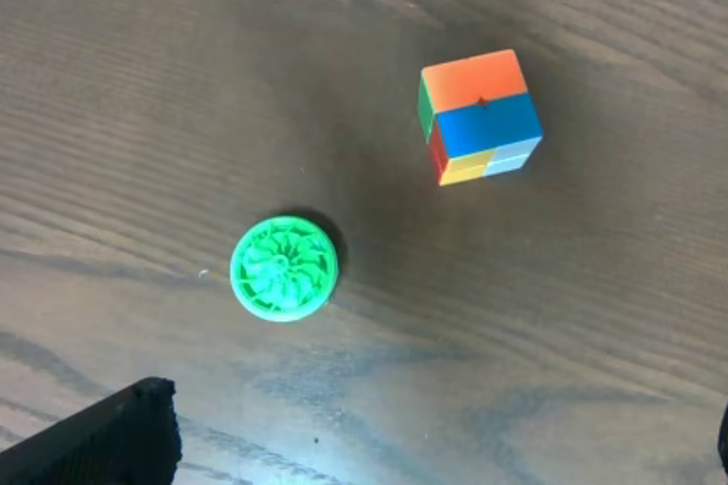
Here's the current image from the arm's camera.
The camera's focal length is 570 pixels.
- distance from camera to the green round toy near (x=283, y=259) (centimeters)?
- 28 centimeters
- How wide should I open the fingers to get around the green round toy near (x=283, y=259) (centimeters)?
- 5 centimeters
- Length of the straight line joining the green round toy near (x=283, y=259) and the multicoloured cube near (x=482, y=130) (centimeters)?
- 12 centimeters
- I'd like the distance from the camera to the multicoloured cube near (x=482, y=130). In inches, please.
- 11 inches
